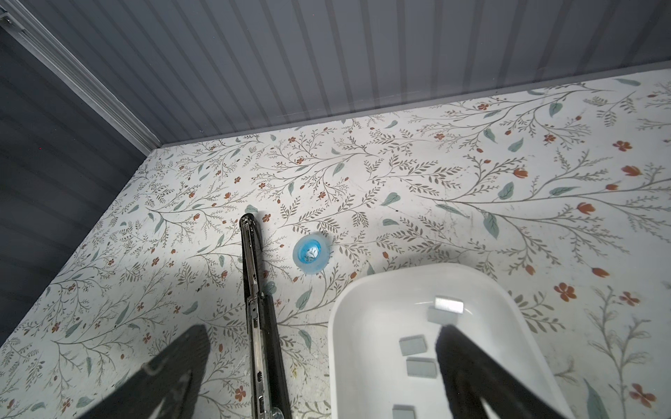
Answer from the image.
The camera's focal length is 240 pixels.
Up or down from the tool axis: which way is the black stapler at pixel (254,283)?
Move down.
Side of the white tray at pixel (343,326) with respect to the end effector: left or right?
Easy: right.
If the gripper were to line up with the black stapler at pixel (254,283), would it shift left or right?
Left, judging by the image.
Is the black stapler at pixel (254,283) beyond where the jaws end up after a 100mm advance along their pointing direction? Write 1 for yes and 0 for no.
1
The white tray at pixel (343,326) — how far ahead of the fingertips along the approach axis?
About 9.9cm, forward only.
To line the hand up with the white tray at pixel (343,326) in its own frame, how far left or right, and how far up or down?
You'd move 2.2cm to the right and 12.5cm down.
